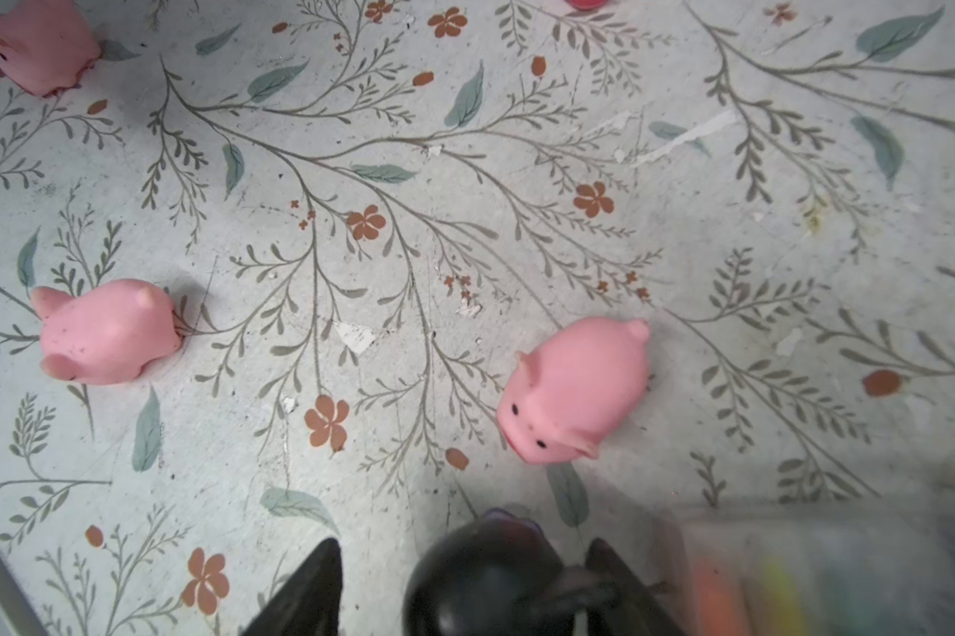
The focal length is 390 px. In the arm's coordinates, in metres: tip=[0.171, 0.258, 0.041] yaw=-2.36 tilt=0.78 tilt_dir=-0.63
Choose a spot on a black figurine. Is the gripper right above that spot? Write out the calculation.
Black figurine: at (488, 601)
Spot straight below the gripper: (458, 560)
Offset right in the image ≈ 0.008 m
Offset up in the image ≈ -0.003 m
Image right, in the arm's axes = (cos(yaw), sin(yaw)) = (cos(-2.36), sin(-2.36)) = (-0.710, -0.704)
Image up, in the arm's axes = (-sin(yaw), cos(yaw)) = (0.704, -0.710)
Move = offset right × image right + offset up × image up = 0.008 × (-0.710, -0.704) + (-0.003) × (0.704, -0.710) = (-0.008, -0.004) m
New position = tip + move = (0.171, 0.258) + (-0.008, -0.004) = (0.163, 0.254) m
Length of the move = √((-0.008)² + (-0.004)²) = 0.009 m
Lined up (within 0.02 m)? 0.009 < 0.02, so yes
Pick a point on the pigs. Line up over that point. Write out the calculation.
Pigs: at (574, 388)
Spot straight below the gripper: (458, 560)
Offset right in the image ≈ 0.030 m
Offset up in the image ≈ 0.039 m
Image right, in the arm's axes = (cos(yaw), sin(yaw)) = (cos(-2.36), sin(-2.36)) = (-0.710, -0.704)
Image up, in the arm's axes = (-sin(yaw), cos(yaw)) = (0.704, -0.710)
Move = offset right × image right + offset up × image up = 0.030 × (-0.710, -0.704) + 0.039 × (0.704, -0.710) = (0.006, -0.049) m
New position = tip + move = (0.171, 0.258) + (0.006, -0.049) = (0.177, 0.209) m
Length of the move = √(0.006² + (-0.049)²) = 0.049 m
Lined up already (within 0.02 m)? 0.049 ≥ 0.02, so no
